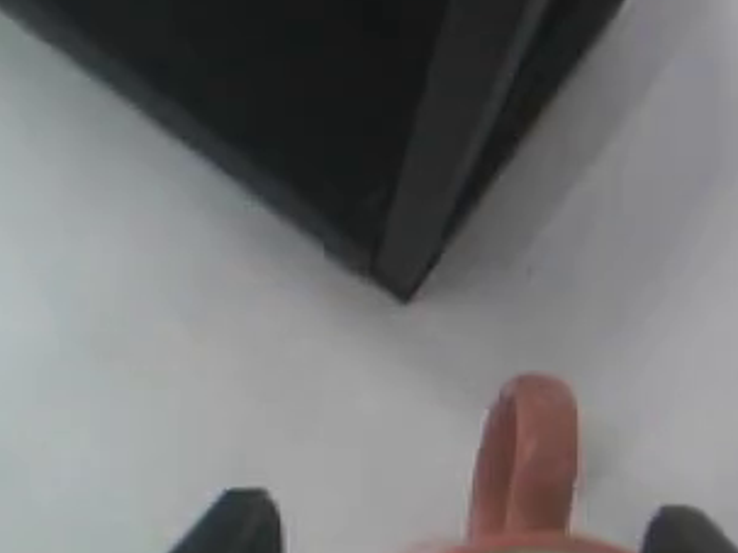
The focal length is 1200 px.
In camera coordinates, the spot at [3, 334] has a depth of 29.5 centimeters.
The camera sees the spot at [84, 8] at a depth of 30.4 centimeters.
The spot at [573, 237] lies at roughly 30.2 centimeters from the camera.
The z-distance from the camera to the spot at [337, 88] is 29.7 centimeters.
The spot at [101, 249] sits 30.1 centimeters from the camera.
